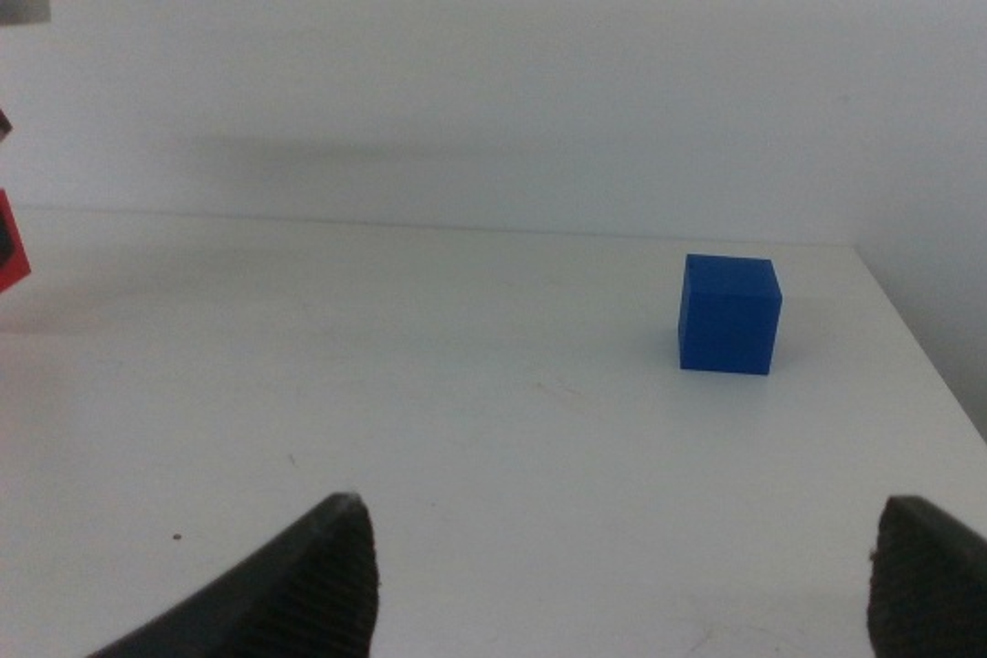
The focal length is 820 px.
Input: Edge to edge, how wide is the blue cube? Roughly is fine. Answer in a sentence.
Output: The blue cube is approximately 5 centimeters in width.
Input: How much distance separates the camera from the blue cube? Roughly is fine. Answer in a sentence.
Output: In this image, the depth of the blue cube is roughly 45 centimeters.
